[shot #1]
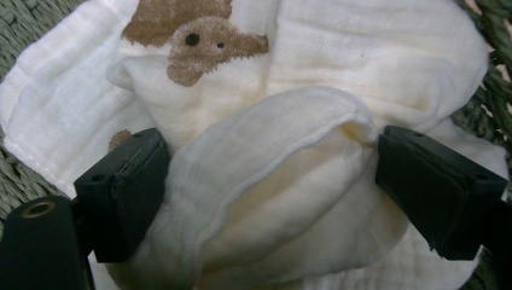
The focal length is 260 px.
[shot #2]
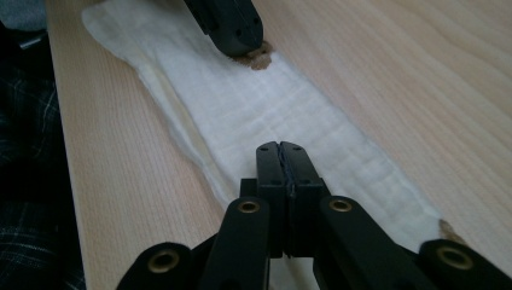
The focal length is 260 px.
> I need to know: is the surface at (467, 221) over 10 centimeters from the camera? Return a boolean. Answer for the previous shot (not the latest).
false
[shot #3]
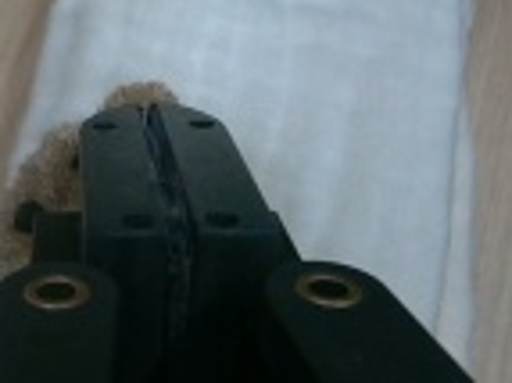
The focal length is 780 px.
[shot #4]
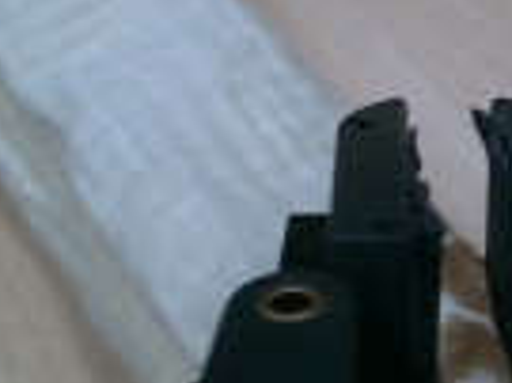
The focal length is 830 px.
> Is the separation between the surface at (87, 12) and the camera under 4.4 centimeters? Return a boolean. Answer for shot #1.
false
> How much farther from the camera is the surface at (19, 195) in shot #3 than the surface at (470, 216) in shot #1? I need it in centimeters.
4.7 centimeters
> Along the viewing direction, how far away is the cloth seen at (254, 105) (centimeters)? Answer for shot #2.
approximately 13.8 centimeters
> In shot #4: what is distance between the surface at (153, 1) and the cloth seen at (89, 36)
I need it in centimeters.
approximately 1.7 centimeters
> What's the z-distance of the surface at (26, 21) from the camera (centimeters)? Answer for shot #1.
approximately 10.4 centimeters
